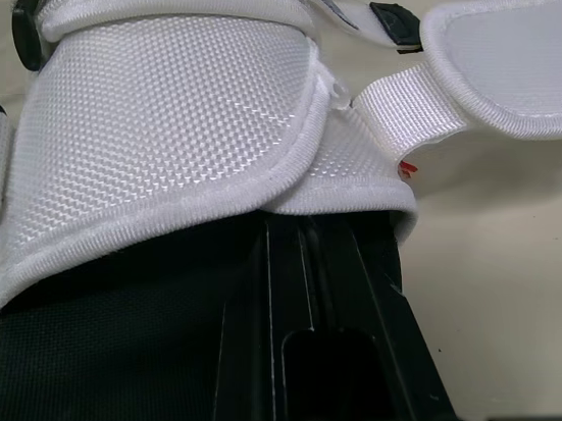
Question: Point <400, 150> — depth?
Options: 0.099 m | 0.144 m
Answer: 0.099 m

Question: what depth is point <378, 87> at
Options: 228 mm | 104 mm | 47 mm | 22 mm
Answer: 104 mm

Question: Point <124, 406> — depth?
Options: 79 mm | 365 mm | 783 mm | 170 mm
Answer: 79 mm

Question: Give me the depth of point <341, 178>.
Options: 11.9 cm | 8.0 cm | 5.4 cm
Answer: 8.0 cm

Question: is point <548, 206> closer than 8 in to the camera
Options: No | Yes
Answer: Yes

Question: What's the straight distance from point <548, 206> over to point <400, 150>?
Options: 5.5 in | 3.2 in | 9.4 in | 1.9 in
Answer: 3.2 in

